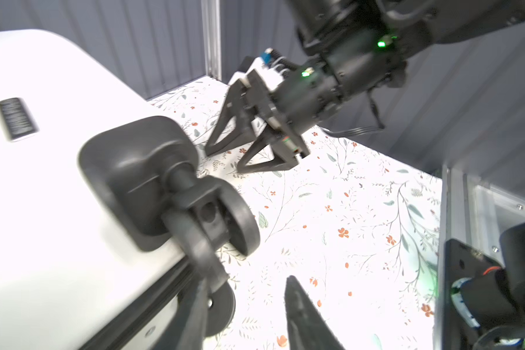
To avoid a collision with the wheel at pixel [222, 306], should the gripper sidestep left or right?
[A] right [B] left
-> A
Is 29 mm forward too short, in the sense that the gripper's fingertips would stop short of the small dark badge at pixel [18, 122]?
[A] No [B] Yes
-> B
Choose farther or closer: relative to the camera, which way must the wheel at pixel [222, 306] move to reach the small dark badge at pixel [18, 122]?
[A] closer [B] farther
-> A
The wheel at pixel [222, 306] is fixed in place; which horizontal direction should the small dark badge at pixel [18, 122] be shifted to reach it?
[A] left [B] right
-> B
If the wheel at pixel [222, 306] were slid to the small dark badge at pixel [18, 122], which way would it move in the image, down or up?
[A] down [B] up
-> B
